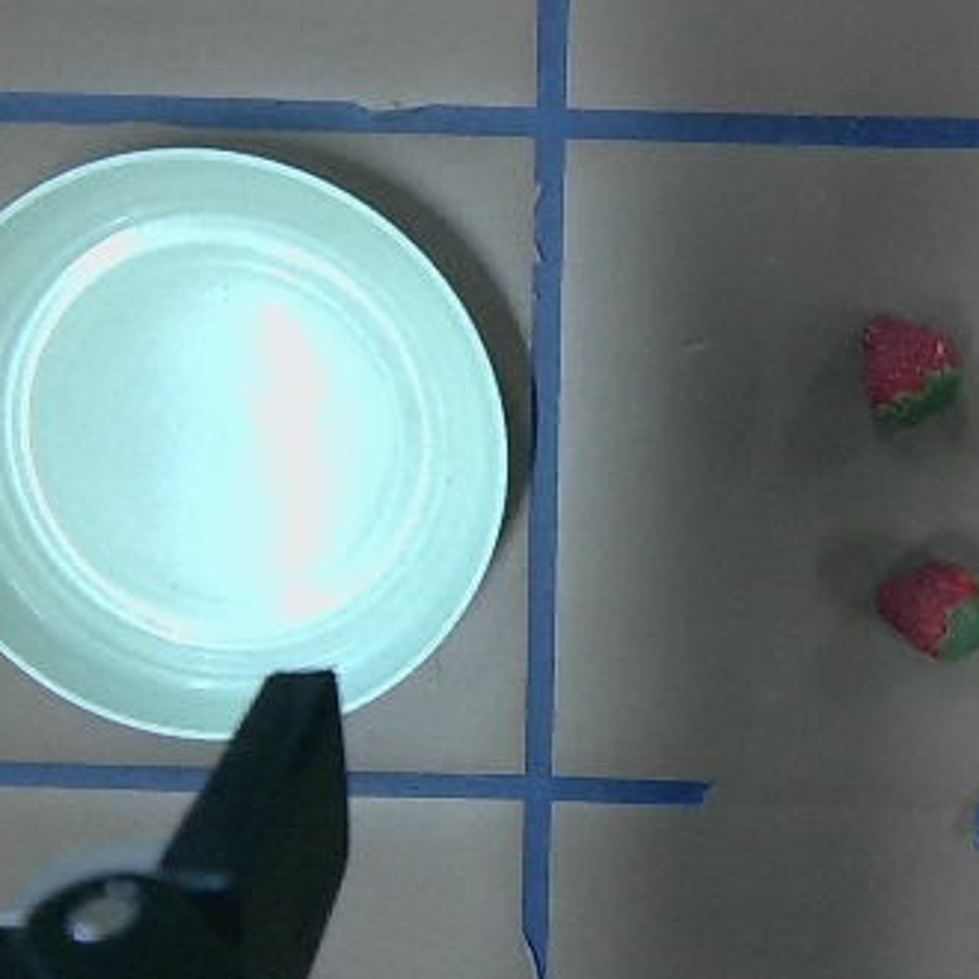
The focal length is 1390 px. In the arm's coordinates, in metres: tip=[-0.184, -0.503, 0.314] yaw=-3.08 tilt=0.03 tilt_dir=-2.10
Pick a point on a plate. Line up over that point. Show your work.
Plate: at (206, 428)
Spot straight below the gripper: (694, 323)
Offset right in the picture ~ -0.167 m
Offset up in the picture ~ -0.033 m
Picture right, in the arm's axes = (cos(yaw), sin(yaw)) = (cos(-3.08), sin(-3.08)) = (-0.998, -0.062)
Picture up, in the arm's axes = (-sin(yaw), cos(yaw)) = (0.062, -0.998)
Move = offset right * picture right + offset up * picture up = -0.167 * (-0.998, -0.062) + (-0.033) * (0.062, -0.998) = (0.165, 0.043) m
Target = tip + move = (-0.184, -0.503) + (0.165, 0.043) = (-0.019, -0.460) m
Length of the move = sqrt(0.165**2 + 0.043**2) = 0.171 m
Lined up before moving (within 0.02 m)? 0.171 >= 0.02, so no
